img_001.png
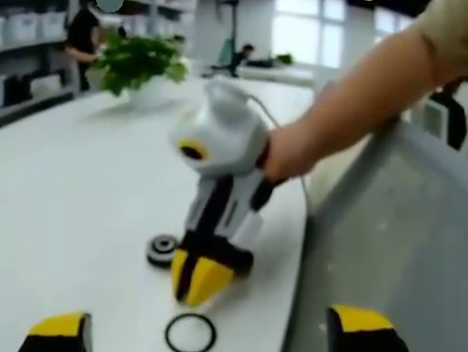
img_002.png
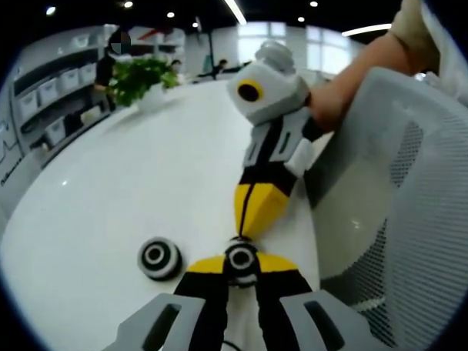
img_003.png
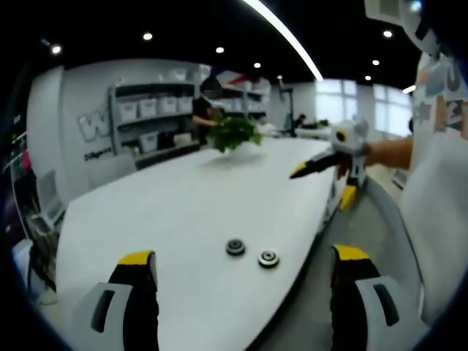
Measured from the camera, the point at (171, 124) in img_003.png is 104.8 inches away.
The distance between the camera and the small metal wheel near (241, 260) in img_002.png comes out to 4.7 inches.
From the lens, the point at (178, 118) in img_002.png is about 19.6 inches away.
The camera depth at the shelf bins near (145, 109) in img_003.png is 69.8 inches.
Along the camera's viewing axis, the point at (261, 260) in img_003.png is 11.1 inches out.
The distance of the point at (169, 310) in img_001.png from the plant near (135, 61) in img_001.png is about 31.2 inches.
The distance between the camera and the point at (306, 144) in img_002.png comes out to 5.1 inches.
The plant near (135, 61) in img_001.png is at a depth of 29.8 inches.
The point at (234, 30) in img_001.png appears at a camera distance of 78.7 inches.
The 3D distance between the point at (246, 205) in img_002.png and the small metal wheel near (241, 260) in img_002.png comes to 1.9 inches.
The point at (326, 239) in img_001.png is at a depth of 12.9 inches.
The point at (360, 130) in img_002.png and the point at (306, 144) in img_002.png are 3.8 inches apart.
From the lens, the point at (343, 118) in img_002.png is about 6.8 inches away.
